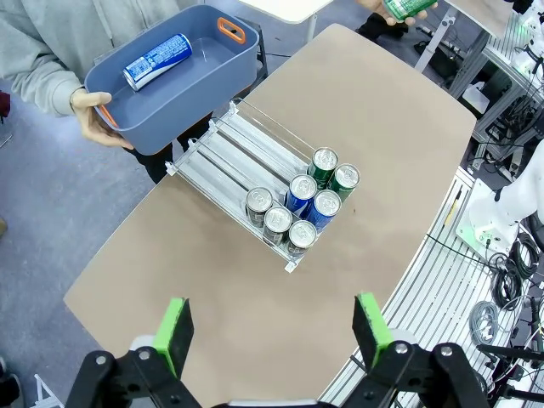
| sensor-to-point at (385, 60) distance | 2.9 feet. |
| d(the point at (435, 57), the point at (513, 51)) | 3.1 feet. |
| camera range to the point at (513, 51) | 4.0 feet. |
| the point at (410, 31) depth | 7.3 feet. |
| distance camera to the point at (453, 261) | 2.7 feet. |
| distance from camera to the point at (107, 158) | 5.4 feet. |
